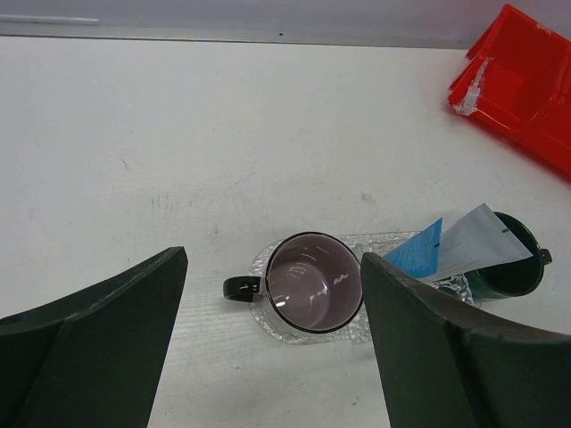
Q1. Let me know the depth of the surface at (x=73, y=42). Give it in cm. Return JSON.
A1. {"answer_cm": 45.1}

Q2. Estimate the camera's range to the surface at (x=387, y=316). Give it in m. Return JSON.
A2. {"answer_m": 0.110}

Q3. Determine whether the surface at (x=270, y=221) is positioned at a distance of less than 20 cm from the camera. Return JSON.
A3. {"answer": false}

